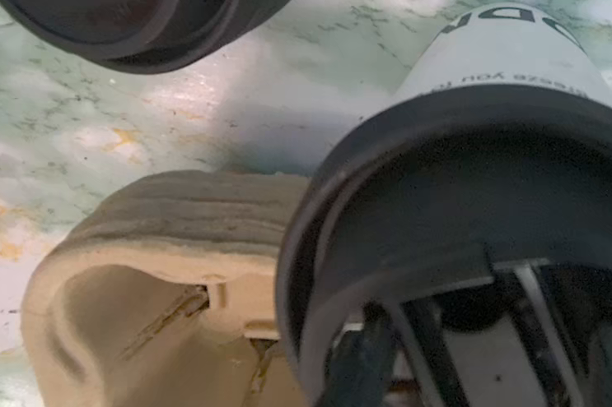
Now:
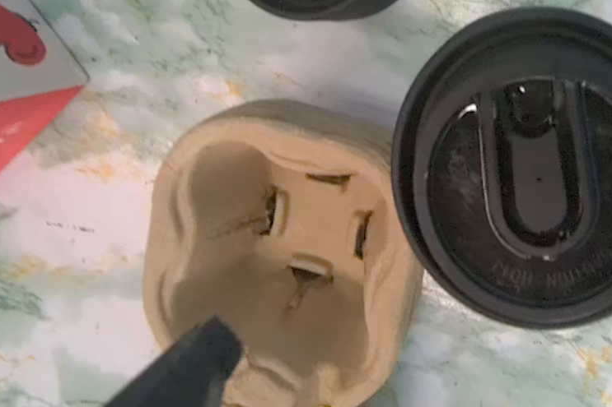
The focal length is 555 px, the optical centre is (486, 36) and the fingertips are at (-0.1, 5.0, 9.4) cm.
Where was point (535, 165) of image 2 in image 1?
[489, 364]
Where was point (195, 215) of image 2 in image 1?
[91, 350]
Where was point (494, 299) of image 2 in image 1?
out of view
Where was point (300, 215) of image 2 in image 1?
[237, 288]
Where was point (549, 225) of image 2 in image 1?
out of view
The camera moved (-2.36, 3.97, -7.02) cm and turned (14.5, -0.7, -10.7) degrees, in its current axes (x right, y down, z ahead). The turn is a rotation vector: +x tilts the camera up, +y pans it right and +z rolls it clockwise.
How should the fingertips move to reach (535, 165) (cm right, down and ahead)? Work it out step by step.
Match in image 1: (489, 364)
Lens distortion: small
With the camera's turn undone = (489, 364) rotated by (-14.5, 0.7, 10.7) degrees = (408, 585)
Disparity in y = 585 − 165 = 420 px
Pixels from centre = 585 − 36 = 549 px
Depth = (focal length × move down − pixels from centre × move ahead) / disparity = (555 × 3.97 − 549 × (-7.02)) / 420 = (2203.35 − (-3853.98)) / 420 = 6057.33 / 420 = 14.4 cm
Right of the camera = (x − centre x) × depth / focal length = (535 − 486) × 14.4 / 555 = 1.3 cm
Down from the camera = (y − centre y) × depth / focal length = (165 − 36) × 14.4 / 555 = 3.3 cm
From the fingertips = (right, down, depth) − fingertips = (1.3, 3.3, 14.4) − (-0.1, 5.0, 9.4) = (1.4, -1.7, 5.0) cm
Between the fingers? no
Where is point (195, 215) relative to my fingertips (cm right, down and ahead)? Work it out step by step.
Match in image 1: (91, 350)
Lens distortion: small
With the camera's turn undone = (91, 350) rotated by (-14.5, 0.7, 10.7) degrees = (-45, 464)
Disparity in y = 464 − 215 = 249 px
Pixels from centre = 464 − 36 = 428 px
Depth = (focal length × move down − pixels from centre × move ahead) / disparity = (555 × 3.97 − 428 × (-7.02)) / 249 = (2203.35 − (-3004.56)) / 249 = 5207.91 / 249 = 20.9 cm
Right of the camera ≈ -11.1 cm
Down from the camera ≈ 6.4 cm
From the fingertips = (right, down, depth) − fingertips = (-11.1, 6.4, 20.9) − (-0.1, 5.0, 9.4) = (-11.0, 1.4, 11.5) cm
Between the fingers? no
